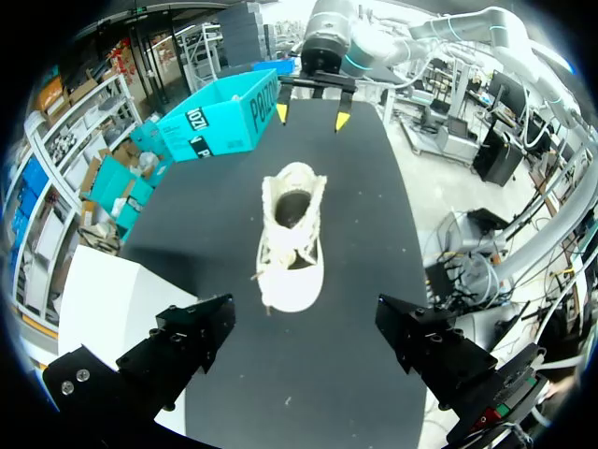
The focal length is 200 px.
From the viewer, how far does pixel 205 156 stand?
50.5 cm

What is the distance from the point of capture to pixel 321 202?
37.6 centimetres

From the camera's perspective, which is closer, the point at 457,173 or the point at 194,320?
the point at 194,320

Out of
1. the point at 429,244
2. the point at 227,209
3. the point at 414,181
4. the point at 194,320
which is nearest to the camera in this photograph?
the point at 194,320

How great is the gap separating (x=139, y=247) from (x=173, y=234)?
115 mm

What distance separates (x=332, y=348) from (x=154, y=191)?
60.1 centimetres

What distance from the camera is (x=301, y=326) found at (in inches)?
10.14

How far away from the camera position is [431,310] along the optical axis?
0.230 ft

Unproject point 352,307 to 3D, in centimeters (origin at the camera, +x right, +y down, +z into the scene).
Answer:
(7.0, 11.3, 26.8)

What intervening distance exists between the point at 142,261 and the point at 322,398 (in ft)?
1.447

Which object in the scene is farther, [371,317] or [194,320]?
[371,317]

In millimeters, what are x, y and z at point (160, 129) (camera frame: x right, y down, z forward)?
(-421, -292, 405)

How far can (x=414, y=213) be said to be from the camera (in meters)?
1.218

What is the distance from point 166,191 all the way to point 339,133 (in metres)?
0.520

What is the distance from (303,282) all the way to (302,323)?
6.6 centimetres

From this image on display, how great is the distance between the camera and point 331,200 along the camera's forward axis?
37.9 centimetres

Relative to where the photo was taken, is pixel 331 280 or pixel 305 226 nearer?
pixel 305 226

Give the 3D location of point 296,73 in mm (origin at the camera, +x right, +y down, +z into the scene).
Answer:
(-61, -1178, 1148)

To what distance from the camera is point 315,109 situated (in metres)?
0.623

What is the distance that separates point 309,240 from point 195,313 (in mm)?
192

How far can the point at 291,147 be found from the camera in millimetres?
489

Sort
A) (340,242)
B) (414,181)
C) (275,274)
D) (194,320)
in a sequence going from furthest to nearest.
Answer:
(414,181), (340,242), (275,274), (194,320)

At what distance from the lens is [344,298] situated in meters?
0.276
